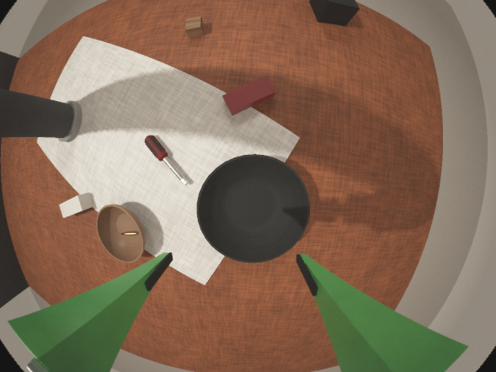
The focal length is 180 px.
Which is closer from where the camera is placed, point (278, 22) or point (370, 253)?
point (278, 22)

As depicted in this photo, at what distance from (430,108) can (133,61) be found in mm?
659

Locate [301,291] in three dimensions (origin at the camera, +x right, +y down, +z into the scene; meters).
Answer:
(0.105, 0.211, 0.315)

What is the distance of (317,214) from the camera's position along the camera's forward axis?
11.41 inches

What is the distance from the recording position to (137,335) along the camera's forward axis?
342mm

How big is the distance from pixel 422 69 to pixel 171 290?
78.6cm

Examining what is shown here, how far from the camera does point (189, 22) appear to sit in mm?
209

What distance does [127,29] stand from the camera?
0.738ft

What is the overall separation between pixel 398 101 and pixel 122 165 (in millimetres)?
546

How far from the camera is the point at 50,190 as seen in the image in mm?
274

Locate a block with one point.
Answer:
(249,95)

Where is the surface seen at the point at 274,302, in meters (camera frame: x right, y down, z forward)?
(0.054, 0.236, 0.318)

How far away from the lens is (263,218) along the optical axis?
0.925ft

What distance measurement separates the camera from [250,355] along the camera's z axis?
1.155 feet

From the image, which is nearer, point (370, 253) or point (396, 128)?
point (396, 128)

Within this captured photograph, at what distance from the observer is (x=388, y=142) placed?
27.2 cm

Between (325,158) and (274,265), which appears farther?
(274,265)

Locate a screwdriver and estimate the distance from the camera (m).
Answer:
(162, 156), 0.252 m

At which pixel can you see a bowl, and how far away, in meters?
(253, 208), 0.279 meters

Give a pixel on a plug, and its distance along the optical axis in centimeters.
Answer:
[129,233], 27.6 centimeters

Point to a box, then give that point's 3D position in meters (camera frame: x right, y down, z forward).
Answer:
(333,4), at (0.143, -0.305, 0.176)

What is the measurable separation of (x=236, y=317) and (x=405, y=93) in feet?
1.98
